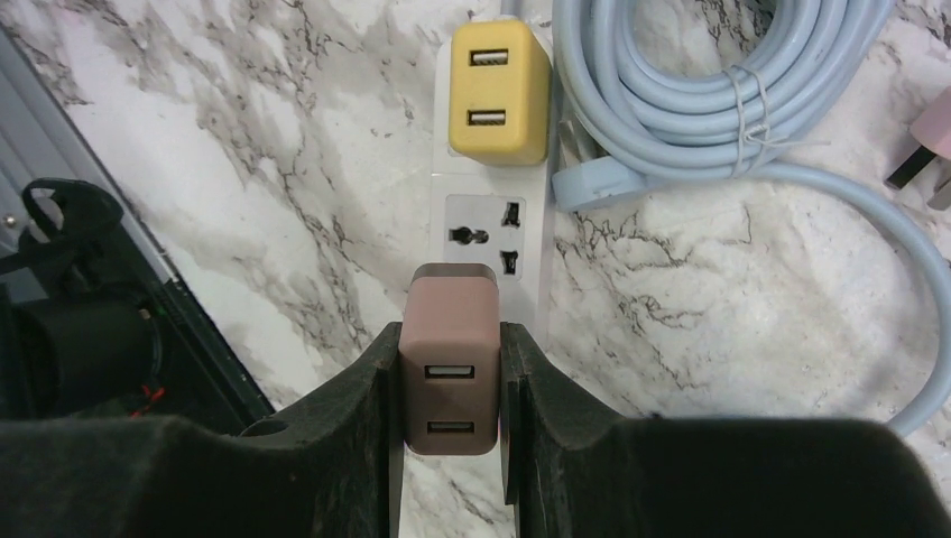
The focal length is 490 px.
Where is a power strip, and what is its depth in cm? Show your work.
Position in the image: (494, 201)
Opposite edges: (432, 190), (551, 194)
Span in pixels = √((551 − 432)² + (194 − 190)²) = 119 px
Physical span ≈ 4.9 cm
Depth = focal length × physical span ÷ span in pixels = 490 × 4.9 ÷ 119 = 20.2 cm
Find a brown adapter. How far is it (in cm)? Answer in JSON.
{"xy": [450, 336], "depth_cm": 11.4}
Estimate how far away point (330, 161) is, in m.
0.25
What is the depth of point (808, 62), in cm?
15.6
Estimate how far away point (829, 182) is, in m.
0.18
